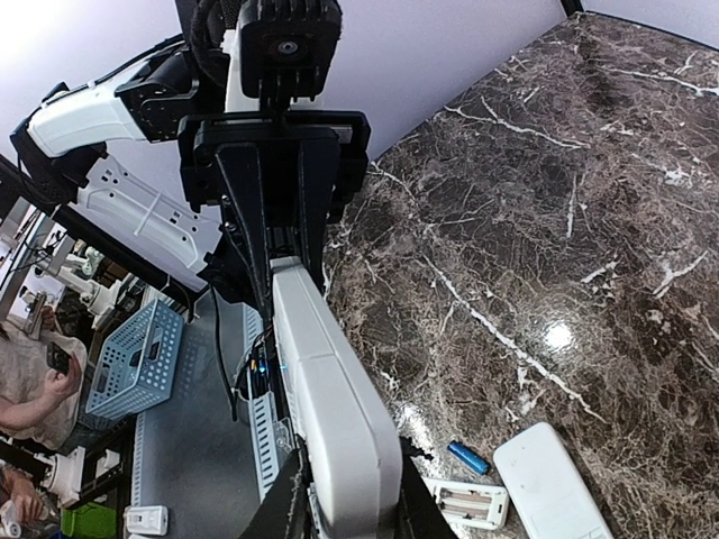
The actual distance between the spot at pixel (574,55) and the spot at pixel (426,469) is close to 0.611m.
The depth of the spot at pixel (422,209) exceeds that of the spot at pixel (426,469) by 0.189m.
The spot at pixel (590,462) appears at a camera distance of 0.229m.
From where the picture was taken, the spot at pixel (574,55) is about 0.467m away.
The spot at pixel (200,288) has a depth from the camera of 0.788m.
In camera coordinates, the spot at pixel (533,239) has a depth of 0.371m.
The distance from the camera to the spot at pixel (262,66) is 0.130m.
